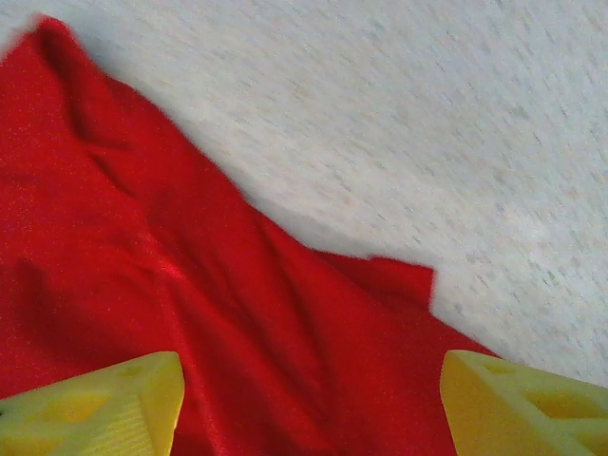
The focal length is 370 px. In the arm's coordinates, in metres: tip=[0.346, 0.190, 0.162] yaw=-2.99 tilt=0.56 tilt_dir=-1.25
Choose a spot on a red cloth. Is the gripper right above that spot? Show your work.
Red cloth: at (136, 254)
Going straight down, the gripper lands at: (333, 310)
Error right in the image ≈ -0.133 m
Error up in the image ≈ 0.035 m
Image right, in the arm's axes = (cos(yaw), sin(yaw)) = (cos(-2.99), sin(-2.99)) = (-0.989, -0.151)
Image up, in the arm's axes = (-sin(yaw), cos(yaw)) = (0.151, -0.989)
Move = error right × image right + error up × image up = -0.133 × (-0.989, -0.151) + 0.035 × (0.151, -0.989) = (0.137, -0.015) m
New position = tip + move = (0.346, 0.190) + (0.137, -0.015) = (0.483, 0.175) m
Distance to move = √(0.137² + (-0.015)²) = 0.138 m
Lined up (within 0.02 m)? 0.138 ≥ 0.02, so no
